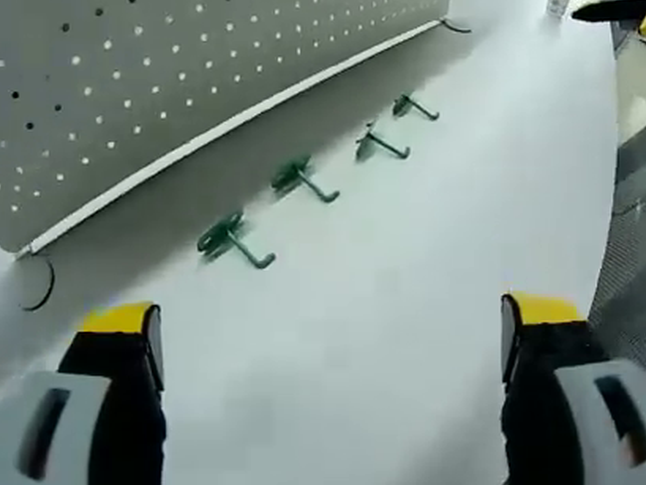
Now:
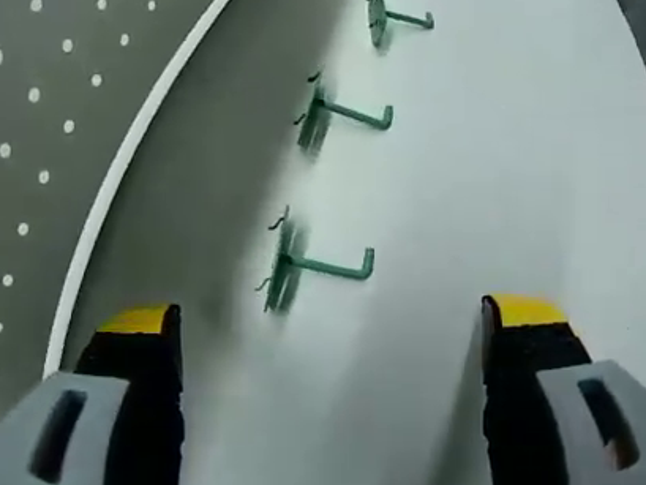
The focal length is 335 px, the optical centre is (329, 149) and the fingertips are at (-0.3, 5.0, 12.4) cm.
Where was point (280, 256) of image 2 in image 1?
[225, 230]
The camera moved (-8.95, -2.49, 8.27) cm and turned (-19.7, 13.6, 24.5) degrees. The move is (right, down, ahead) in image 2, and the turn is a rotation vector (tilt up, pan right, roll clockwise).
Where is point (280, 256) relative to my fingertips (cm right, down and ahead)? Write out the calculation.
Match in image 1: (225, 230)
Lens distortion: small
Corrected for the turn = (225, 230) rotated by (19.7, -13.6, -24.5) degrees = (161, 173)
Shift in x = 161 - 280 = -119 px
Pixels from centre = 161 - 329 = -168 px
Depth = (focal length * move right - pixels from centre * move ahead) / shift = (335 * (-8.95) - (-168) * 8.27) / (-119) = (-2998.25 - (-1389.36)) / (-119) = -1608.89 / (-119) = 13.5 cm
Right of the camera ≈ -2.0 cm
Down from the camera ≈ 4.5 cm
Offset = (right, down, depth) - fingertips = (-2.0, 4.5, 13.5) - (-0.3, 5.0, 12.4) = (-1.7, -0.5, 1.1) cm
Is that point where the fingertips would close? maybe
